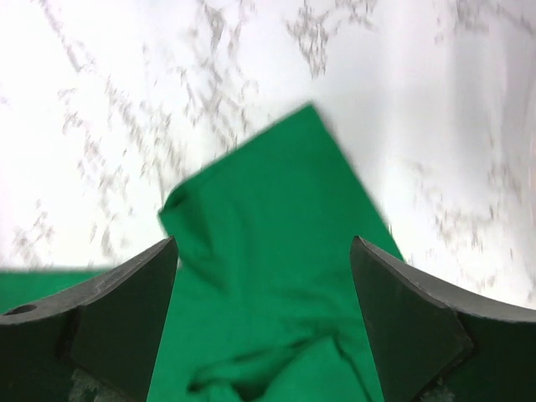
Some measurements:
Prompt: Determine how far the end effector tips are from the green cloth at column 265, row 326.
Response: 16.8 cm from the fingertips.

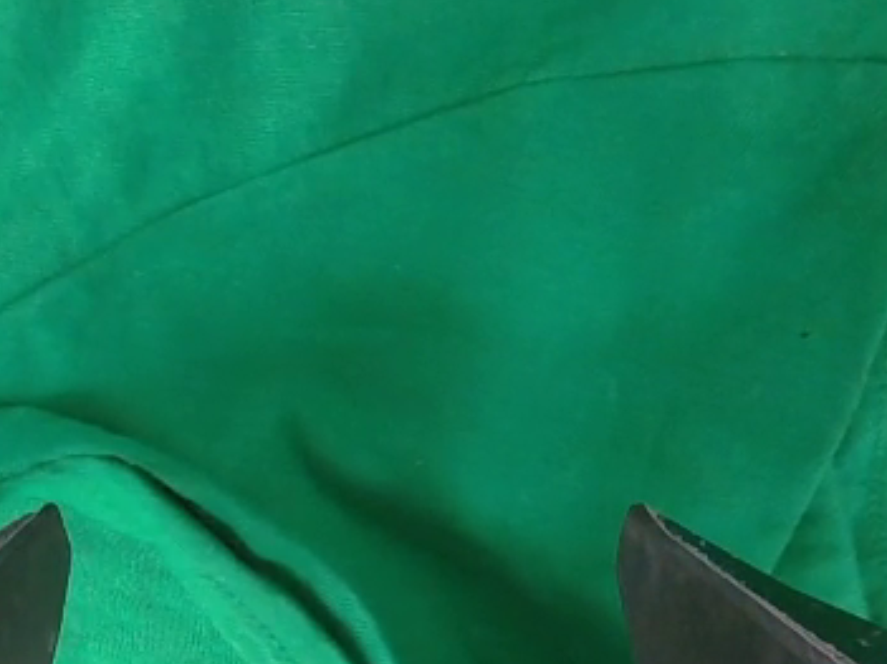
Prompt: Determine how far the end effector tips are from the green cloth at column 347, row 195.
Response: 5.6 cm from the fingertips.

